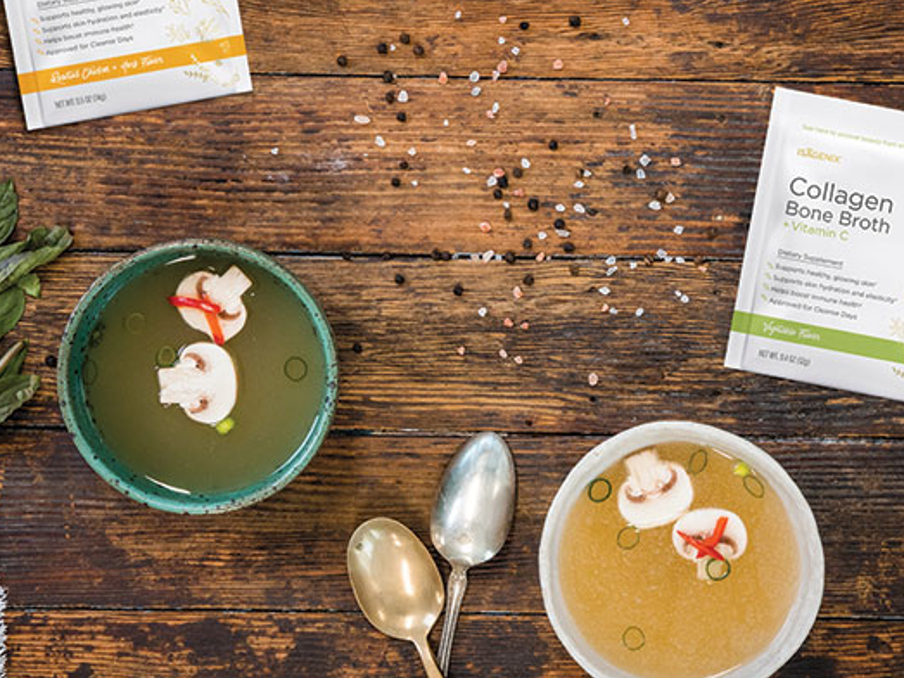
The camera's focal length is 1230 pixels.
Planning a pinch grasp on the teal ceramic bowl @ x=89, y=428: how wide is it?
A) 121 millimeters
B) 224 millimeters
A

